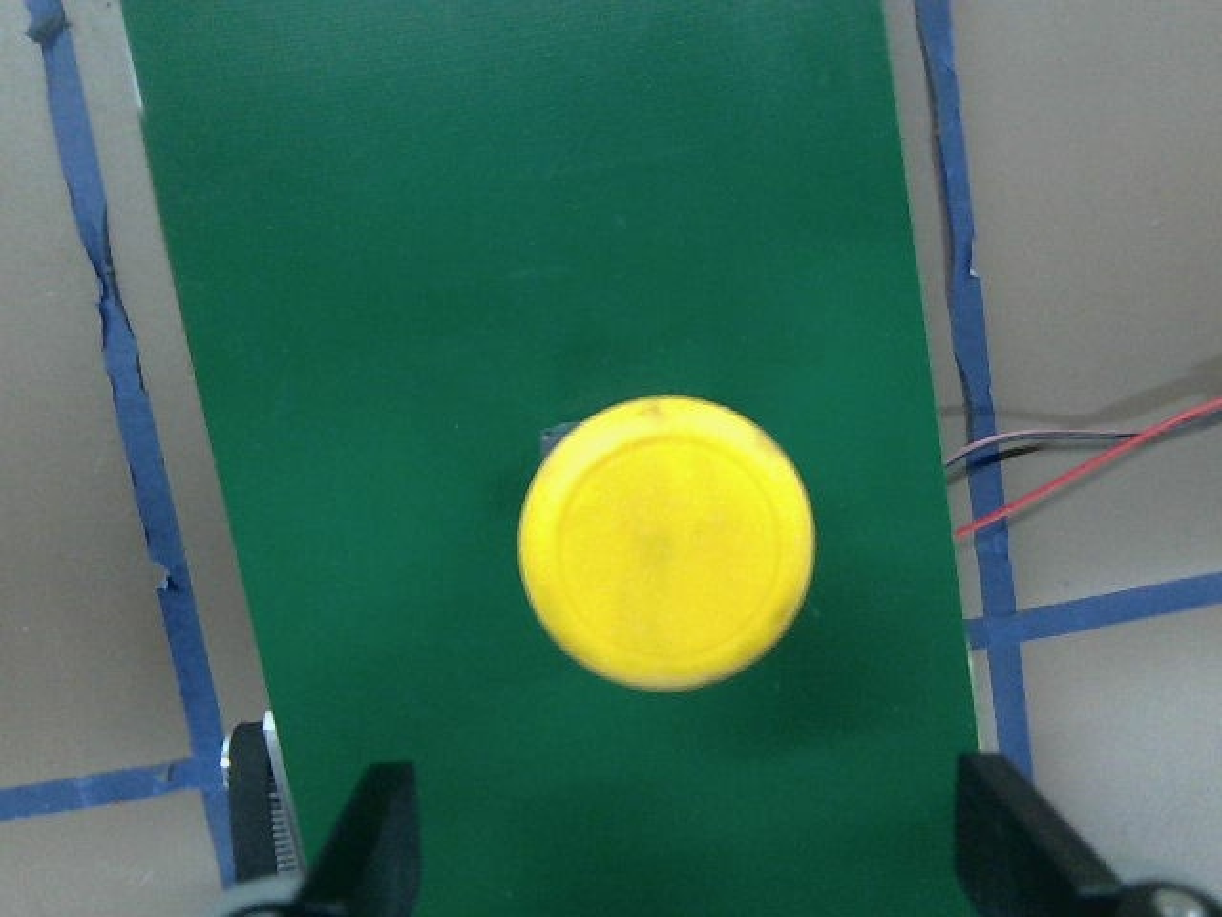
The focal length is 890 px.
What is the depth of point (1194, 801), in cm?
27.5
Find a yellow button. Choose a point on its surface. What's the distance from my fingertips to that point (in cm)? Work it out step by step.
Where the fingertips would meet: at (680, 778), depth ≈ 16.0 cm
Yellow button: at (665, 539), depth ≈ 14.6 cm
Forward = object depth - fingertip depth = 14.6 - 16.0 = -1.4 cm
Right of the fingertips ≈ -0.3 cm
Down from the fingertips ≈ -4.4 cm
Straight-line distance = √(forward² + right² + down²) = √((-1.4)² + (-0.3)² + (-4.4)²) = 4.6 cm
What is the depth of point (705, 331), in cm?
18.5
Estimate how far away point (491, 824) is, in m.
0.193
